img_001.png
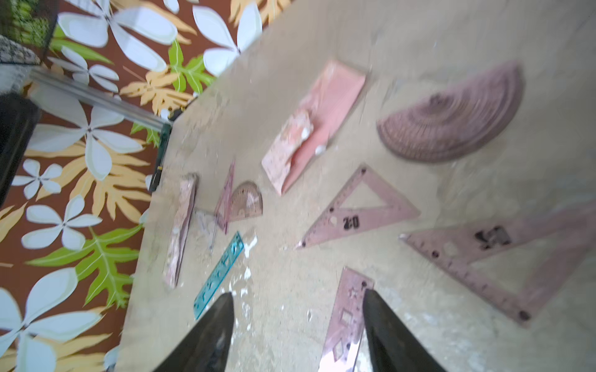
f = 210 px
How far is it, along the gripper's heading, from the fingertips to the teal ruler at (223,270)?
~172 mm

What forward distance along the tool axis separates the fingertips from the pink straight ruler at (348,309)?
~57 mm

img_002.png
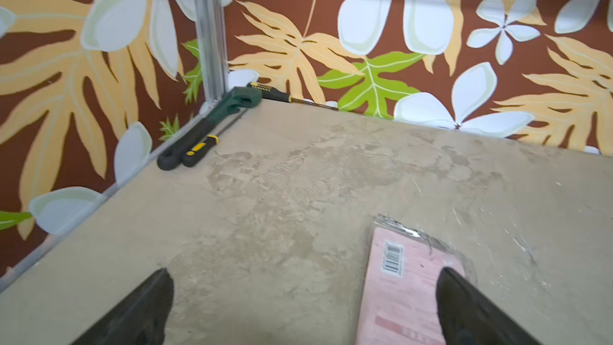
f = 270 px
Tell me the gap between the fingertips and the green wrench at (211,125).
~340 mm

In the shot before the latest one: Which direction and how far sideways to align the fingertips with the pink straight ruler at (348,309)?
45 mm to the right

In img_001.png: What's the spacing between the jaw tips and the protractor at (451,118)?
~172 mm

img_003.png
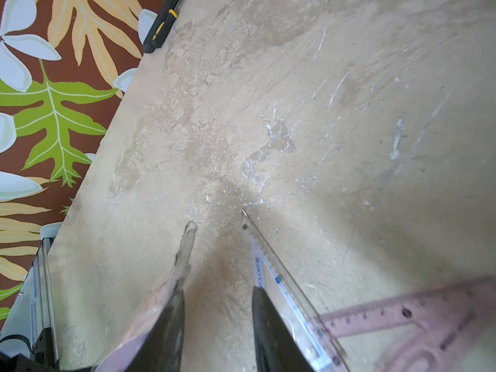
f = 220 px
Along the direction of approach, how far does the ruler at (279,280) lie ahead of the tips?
~54 mm

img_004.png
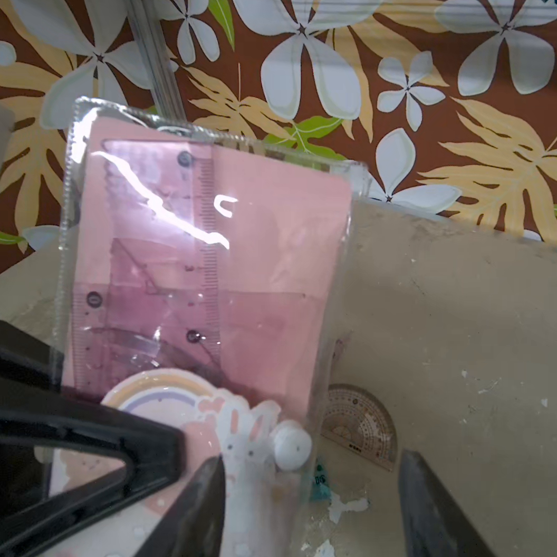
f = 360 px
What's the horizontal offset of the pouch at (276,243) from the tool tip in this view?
11 mm to the left

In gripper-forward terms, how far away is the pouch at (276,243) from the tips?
~39 mm

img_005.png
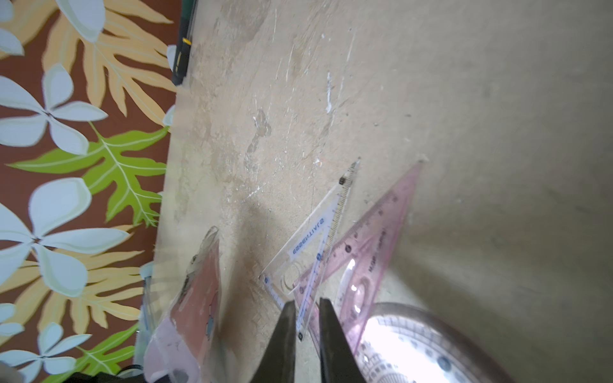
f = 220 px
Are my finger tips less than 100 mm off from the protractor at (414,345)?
Yep

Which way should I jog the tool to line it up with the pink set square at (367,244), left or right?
Right

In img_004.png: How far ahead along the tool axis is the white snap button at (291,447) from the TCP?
~10 mm

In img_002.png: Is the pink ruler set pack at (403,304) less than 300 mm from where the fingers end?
Yep

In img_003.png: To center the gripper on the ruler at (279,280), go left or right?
Right

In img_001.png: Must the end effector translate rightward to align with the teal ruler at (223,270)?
Nope

